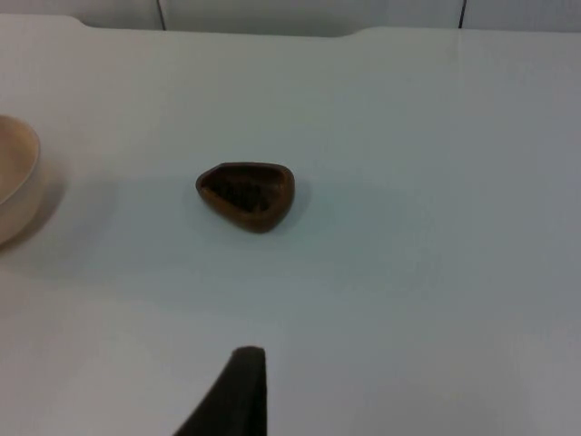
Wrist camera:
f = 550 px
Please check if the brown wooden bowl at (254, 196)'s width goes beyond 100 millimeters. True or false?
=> False.
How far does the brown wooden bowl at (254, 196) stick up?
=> Roughly 29 millimeters.
